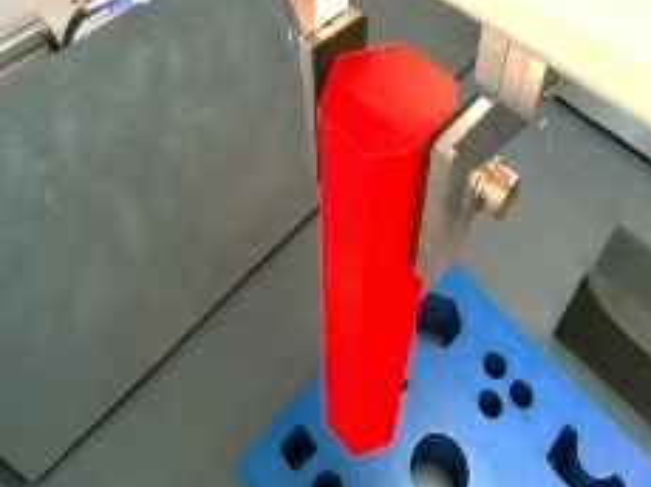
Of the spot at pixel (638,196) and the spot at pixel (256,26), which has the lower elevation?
The spot at pixel (638,196)
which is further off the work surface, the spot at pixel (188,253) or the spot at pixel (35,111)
The spot at pixel (35,111)
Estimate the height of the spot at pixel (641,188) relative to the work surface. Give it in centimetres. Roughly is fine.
0 centimeters
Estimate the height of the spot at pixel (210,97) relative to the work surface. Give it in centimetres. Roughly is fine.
10 centimeters
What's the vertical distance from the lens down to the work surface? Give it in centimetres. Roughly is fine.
37 centimeters
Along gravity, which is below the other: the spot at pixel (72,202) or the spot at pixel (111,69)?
The spot at pixel (72,202)
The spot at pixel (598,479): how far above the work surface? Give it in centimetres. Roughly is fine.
5 centimeters
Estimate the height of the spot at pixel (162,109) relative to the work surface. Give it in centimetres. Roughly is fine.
11 centimeters
